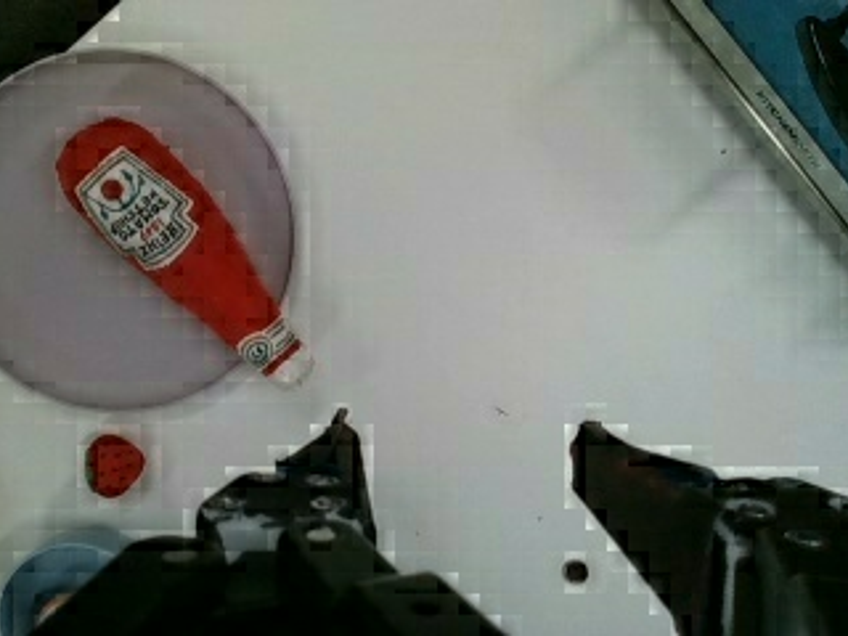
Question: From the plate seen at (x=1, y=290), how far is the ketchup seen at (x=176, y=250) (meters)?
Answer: approx. 0.132 m

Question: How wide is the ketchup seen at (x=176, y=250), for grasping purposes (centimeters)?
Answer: approx. 6.1 cm

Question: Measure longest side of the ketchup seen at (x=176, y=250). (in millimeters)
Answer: approx. 217 mm

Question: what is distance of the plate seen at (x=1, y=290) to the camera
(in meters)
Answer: approx. 0.562 m

